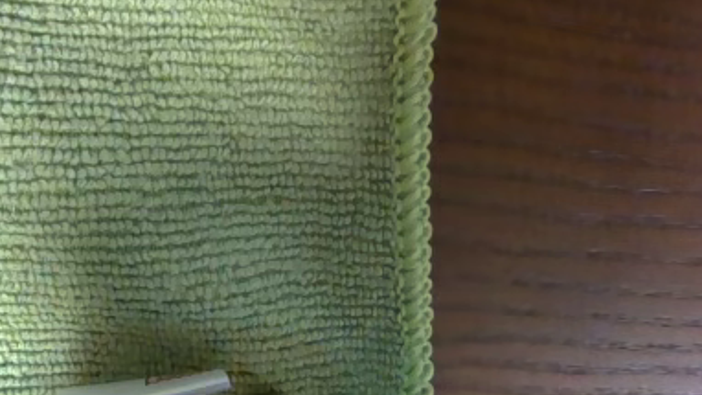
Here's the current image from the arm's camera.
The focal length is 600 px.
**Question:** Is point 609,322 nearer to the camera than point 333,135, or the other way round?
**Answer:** point 333,135

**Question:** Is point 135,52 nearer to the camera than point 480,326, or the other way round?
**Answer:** point 135,52

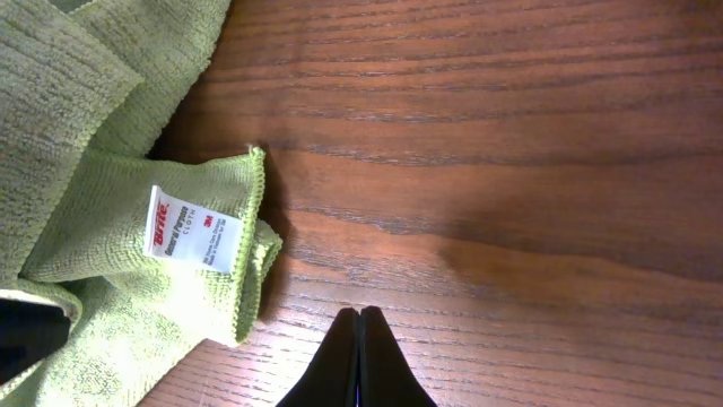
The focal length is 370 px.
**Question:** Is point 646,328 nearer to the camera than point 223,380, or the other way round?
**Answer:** point 646,328

